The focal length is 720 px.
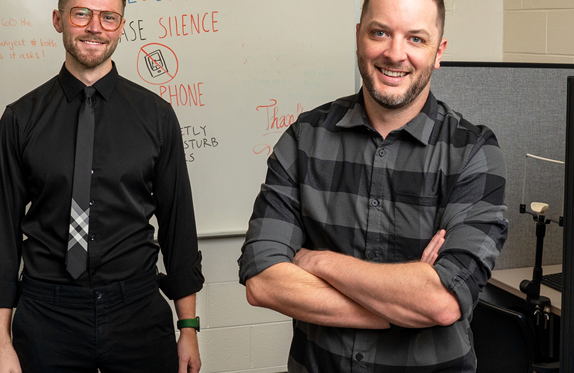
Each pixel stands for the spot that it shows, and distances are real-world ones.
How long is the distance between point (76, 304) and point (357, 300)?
894 mm

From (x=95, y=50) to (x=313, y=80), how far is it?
4.75 ft

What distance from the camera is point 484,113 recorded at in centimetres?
269

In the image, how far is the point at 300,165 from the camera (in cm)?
143

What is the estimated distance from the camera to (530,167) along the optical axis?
2.71m

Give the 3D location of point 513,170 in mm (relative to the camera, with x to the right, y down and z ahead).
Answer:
(865, -62, 2707)

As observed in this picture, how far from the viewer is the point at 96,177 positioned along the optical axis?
193 centimetres

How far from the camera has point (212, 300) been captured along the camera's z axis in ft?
10.8

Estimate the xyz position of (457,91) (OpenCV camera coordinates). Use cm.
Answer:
(64, -36, 267)

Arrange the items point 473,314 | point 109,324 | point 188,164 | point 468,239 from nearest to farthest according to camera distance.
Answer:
point 468,239 < point 109,324 < point 473,314 < point 188,164

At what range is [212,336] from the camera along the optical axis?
10.9 ft

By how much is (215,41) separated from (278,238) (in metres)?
1.89

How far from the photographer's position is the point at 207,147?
3.17m

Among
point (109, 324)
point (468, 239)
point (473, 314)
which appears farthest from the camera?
point (473, 314)

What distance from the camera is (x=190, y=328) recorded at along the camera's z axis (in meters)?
2.06

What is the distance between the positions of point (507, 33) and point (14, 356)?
2669 mm

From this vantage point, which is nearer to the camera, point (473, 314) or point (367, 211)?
point (367, 211)

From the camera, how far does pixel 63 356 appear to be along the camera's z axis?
6.22 ft

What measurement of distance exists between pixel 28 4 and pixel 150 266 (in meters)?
1.44

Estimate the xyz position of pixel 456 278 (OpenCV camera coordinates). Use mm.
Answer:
(298, 163, 1255)

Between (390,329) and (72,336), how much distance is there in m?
0.94
